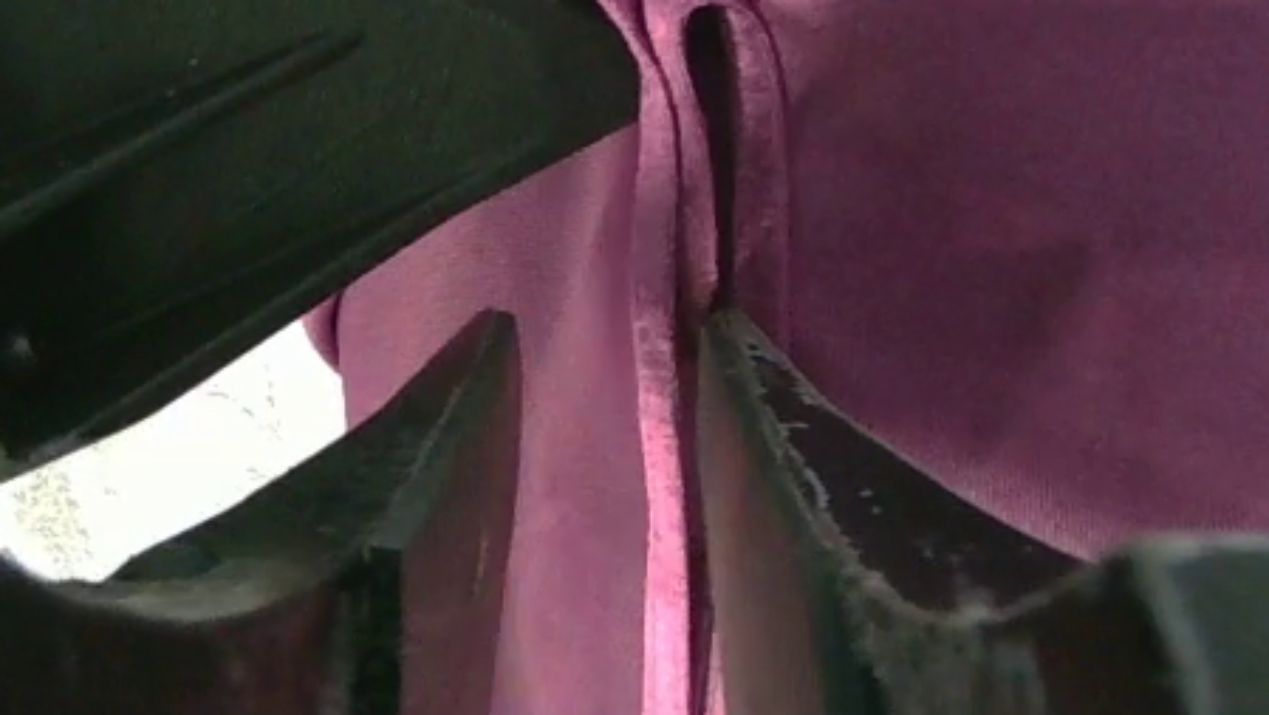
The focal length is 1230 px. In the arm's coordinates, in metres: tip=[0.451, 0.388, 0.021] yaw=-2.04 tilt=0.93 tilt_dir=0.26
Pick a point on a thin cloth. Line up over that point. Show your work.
Thin cloth: at (1264, 224)
Where the gripper would land: (626, 326)
Offset right in the image ≈ 0.070 m
Offset up in the image ≈ 0.024 m
Image right, in the arm's axes = (cos(yaw), sin(yaw)) = (cos(-2.04), sin(-2.04)) = (-0.452, -0.892)
Image up, in the arm's axes = (-sin(yaw), cos(yaw)) = (0.892, -0.452)
Move = offset right × image right + offset up × image up = 0.070 × (-0.452, -0.892) + 0.024 × (0.892, -0.452) = (-0.010, -0.073) m
Target = tip + move = (0.451, 0.388) + (-0.010, -0.073) = (0.441, 0.315) m
Distance to move = √((-0.010)² + (-0.073)²) = 0.074 m
Already lined up (within 0.02 m)? 0.074 ≥ 0.02, so no
